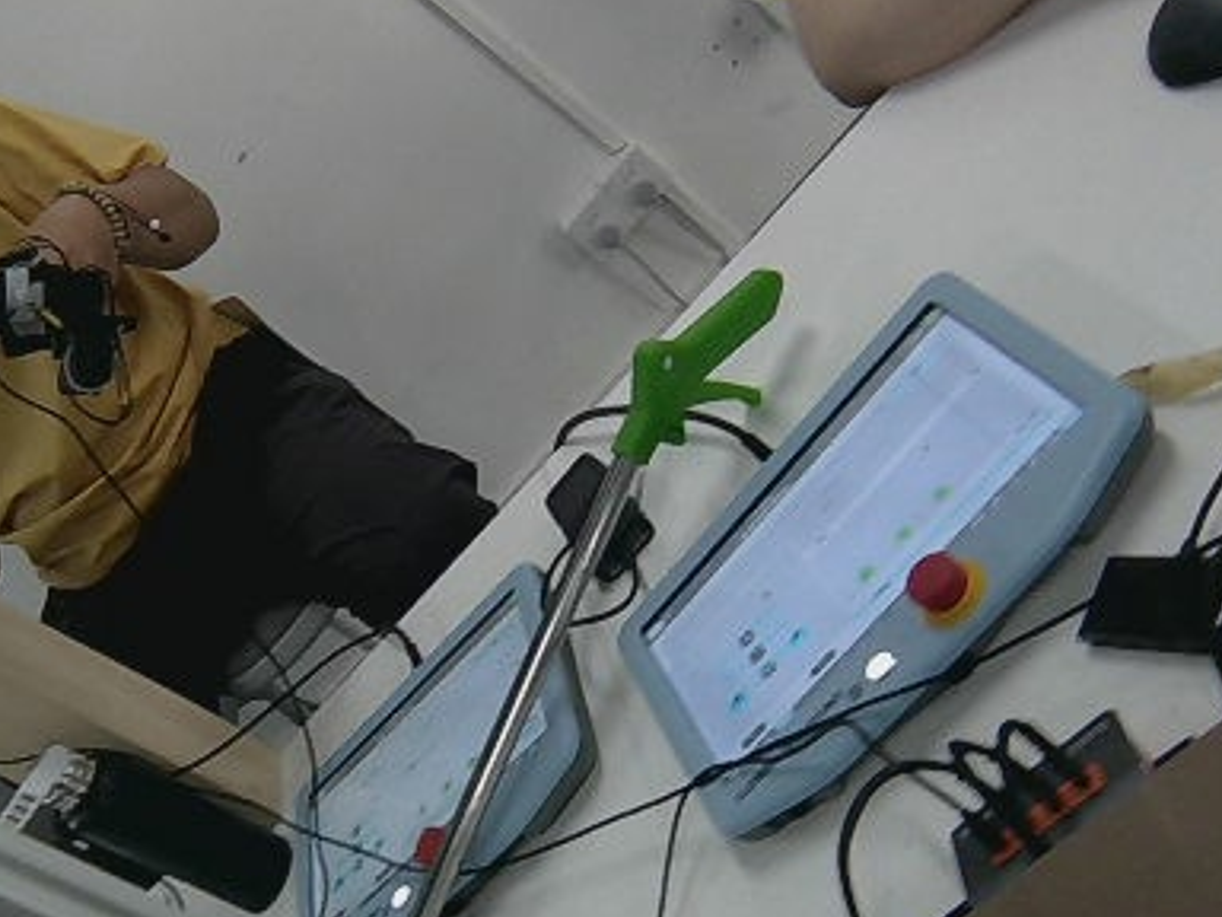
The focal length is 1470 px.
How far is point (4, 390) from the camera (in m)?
1.547
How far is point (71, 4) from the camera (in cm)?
211.2
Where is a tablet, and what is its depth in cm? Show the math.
Location: (972, 447)
Opposite edges: (684, 764), (1059, 348)
Apparent size = sqrt((1059 - 684)^2 + (764 - 348)^2) = 560 px
True size ≈ 29.5 cm
Distance from the camera = focal length * true size / apparent size = 1470 * 29.5 / 560 = 77.4 cm
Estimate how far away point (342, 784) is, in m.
1.177
